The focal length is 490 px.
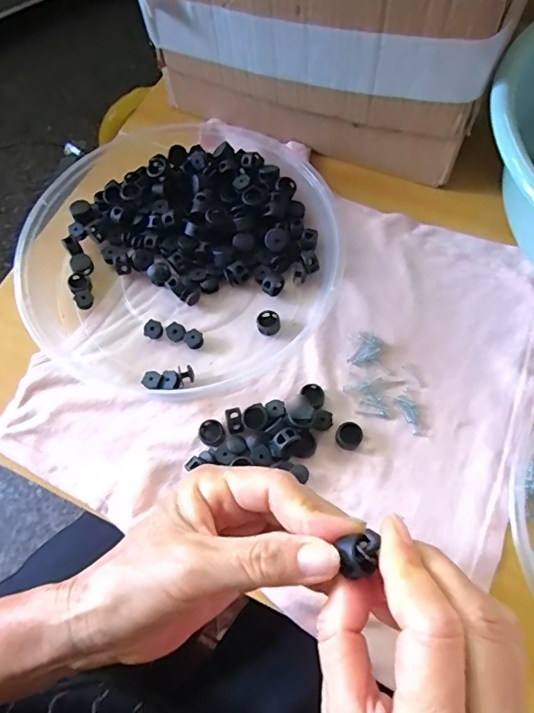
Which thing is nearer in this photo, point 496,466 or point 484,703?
point 484,703

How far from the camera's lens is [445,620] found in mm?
161

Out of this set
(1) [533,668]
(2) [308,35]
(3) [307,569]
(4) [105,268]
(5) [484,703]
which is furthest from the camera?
(4) [105,268]

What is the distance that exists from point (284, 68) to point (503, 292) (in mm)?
230

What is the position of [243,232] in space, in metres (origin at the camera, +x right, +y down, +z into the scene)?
(-0.018, -0.095, 0.373)

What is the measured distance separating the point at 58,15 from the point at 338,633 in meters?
1.54

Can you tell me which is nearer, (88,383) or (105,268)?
(88,383)

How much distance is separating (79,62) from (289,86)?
1.24 m

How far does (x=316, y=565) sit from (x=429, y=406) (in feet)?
0.57

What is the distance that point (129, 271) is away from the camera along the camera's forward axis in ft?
1.26

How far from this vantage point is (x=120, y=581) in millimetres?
211

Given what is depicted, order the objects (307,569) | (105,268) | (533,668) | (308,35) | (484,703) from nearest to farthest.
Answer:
(484,703), (307,569), (533,668), (308,35), (105,268)

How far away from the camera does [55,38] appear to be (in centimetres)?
126.9

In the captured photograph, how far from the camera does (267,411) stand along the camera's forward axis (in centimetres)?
32.6

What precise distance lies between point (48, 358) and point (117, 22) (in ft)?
4.30

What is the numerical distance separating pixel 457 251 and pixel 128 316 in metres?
0.26

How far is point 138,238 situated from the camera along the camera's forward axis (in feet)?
1.26

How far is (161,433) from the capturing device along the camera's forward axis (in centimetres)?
33.4

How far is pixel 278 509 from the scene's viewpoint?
8.41 inches

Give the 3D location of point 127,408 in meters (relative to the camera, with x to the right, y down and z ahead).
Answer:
(-0.099, 0.037, 0.346)

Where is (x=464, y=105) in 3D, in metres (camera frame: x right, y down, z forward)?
(0.137, -0.174, 0.338)

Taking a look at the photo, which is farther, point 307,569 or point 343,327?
point 343,327

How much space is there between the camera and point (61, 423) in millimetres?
335
